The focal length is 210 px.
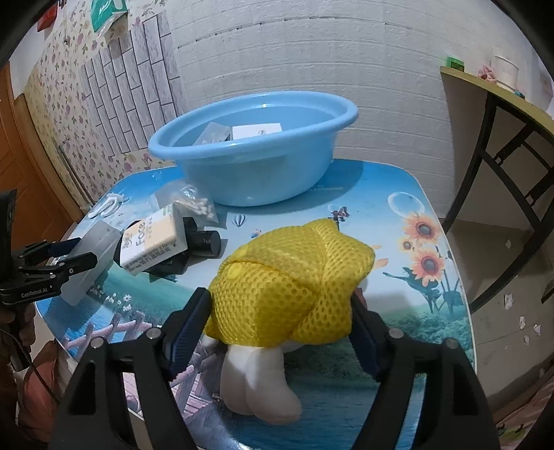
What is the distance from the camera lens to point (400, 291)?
0.145 meters

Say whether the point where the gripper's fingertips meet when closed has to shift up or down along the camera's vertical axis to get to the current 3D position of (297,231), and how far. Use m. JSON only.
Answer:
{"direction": "up", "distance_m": 0.037}

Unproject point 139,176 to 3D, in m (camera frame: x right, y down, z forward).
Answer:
(-0.285, -0.120, 0.370)

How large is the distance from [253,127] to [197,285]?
0.149 m

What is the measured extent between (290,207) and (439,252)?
0.167 m

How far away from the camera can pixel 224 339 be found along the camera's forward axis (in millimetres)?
100

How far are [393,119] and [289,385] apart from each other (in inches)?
29.79

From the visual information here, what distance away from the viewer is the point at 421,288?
14.2cm

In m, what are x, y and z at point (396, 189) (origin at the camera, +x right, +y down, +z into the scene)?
(0.156, -0.057, 0.237)

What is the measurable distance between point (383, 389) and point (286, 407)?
0.049 meters

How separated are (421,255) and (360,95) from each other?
1.962 ft

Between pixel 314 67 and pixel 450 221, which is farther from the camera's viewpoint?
pixel 450 221

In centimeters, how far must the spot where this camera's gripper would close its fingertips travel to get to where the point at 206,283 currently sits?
7.5

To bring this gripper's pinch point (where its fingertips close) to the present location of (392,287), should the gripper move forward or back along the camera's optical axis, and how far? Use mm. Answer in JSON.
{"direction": "forward", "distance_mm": 19}

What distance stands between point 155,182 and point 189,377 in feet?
1.066

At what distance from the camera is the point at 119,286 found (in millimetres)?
177

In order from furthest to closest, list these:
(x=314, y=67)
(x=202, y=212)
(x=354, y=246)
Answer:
1. (x=314, y=67)
2. (x=202, y=212)
3. (x=354, y=246)

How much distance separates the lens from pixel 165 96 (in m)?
0.619

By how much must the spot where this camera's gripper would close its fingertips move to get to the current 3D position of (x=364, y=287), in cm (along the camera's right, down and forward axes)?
(7.0, 0.6, 2.5)

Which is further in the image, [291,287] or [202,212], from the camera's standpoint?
[202,212]

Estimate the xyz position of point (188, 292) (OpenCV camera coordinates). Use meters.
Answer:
(-0.075, 0.051, 0.168)

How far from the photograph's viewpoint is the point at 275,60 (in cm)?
49.5

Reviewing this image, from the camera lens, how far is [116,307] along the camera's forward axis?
6.26 inches

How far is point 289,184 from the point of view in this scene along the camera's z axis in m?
0.203

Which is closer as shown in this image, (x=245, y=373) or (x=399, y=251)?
(x=245, y=373)

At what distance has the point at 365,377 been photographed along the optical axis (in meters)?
0.105

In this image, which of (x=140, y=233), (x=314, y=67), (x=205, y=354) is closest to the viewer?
(x=205, y=354)
